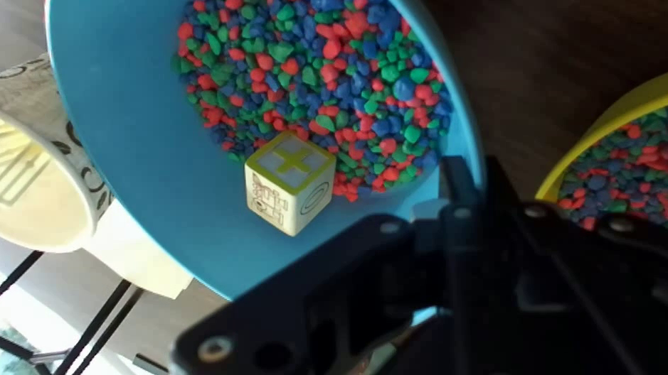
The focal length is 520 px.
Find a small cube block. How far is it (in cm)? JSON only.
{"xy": [289, 182], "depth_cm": 23.2}
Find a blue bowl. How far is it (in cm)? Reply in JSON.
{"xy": [134, 56], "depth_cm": 23.0}
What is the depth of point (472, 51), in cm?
26.3
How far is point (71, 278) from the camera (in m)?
0.512
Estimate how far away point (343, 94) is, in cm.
23.2
